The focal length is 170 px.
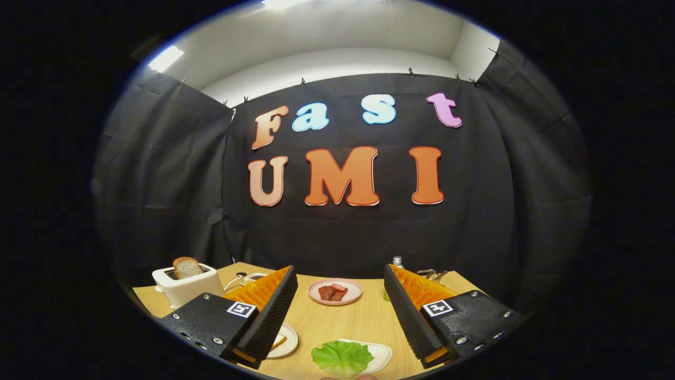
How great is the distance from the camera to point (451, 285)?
0.469 meters

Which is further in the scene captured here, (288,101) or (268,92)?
(268,92)

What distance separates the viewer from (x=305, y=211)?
86.6 cm

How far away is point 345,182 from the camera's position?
809mm

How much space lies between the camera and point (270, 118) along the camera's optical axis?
1011 mm

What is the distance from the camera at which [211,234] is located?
0.901 meters

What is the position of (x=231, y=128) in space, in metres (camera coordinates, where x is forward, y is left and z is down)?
(1.147, 0.943, -0.669)

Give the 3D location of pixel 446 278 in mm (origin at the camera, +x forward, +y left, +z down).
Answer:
(533, -426, 380)

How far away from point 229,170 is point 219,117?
0.576 meters

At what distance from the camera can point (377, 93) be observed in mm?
804

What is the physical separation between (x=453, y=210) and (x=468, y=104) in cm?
71.5

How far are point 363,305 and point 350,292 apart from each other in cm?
9.5

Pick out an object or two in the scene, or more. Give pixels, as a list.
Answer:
- tray (381,354)
- toaster (185,285)

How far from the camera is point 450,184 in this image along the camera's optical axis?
2.220 feet

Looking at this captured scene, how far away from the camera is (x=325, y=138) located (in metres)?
0.866

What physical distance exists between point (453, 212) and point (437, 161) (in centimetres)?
27.9

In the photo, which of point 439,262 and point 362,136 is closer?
point 439,262

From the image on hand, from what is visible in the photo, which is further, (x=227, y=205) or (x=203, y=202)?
(x=227, y=205)
